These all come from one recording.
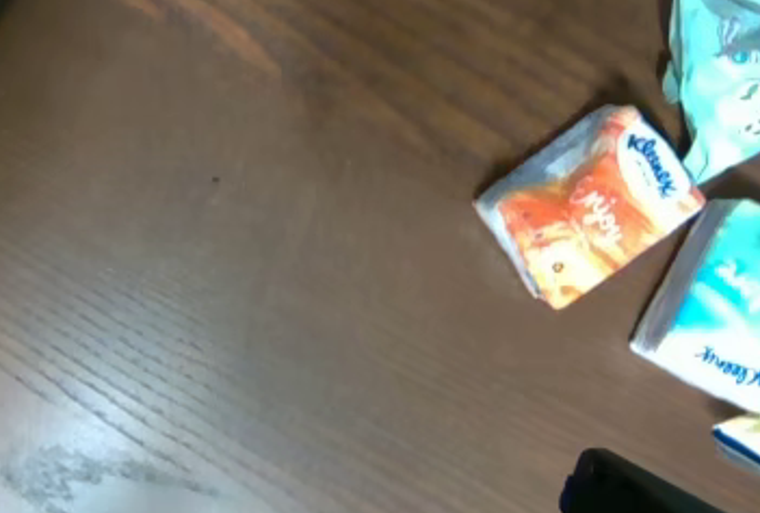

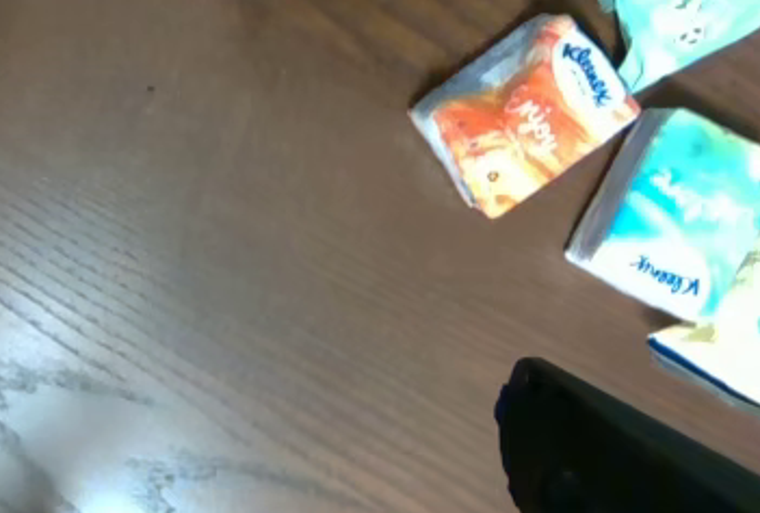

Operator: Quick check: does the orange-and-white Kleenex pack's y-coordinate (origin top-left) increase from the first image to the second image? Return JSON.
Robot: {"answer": "no"}
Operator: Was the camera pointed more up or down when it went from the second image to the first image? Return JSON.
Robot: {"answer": "up"}
